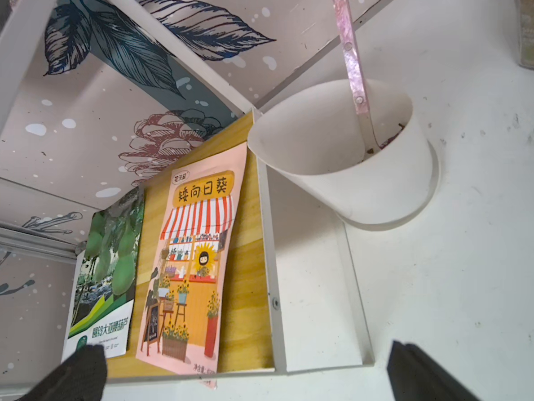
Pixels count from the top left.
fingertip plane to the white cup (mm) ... 234
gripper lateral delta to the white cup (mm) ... right 61
